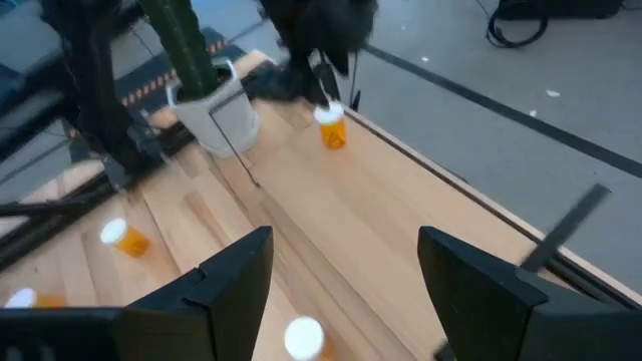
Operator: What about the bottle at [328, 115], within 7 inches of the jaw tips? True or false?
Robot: false
